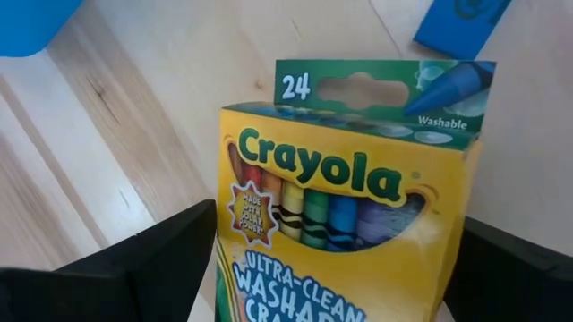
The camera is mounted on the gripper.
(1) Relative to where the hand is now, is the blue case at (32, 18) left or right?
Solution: Left.
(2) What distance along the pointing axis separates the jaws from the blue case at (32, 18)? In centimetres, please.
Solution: 3.9 centimetres.
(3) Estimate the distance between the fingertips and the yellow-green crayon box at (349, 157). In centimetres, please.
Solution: 4.3 centimetres.
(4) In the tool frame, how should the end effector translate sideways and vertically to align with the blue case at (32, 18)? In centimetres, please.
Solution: Left by 11.9 centimetres, then up by 7.0 centimetres.
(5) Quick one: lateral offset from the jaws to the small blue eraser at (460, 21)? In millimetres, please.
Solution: Right by 43 millimetres.
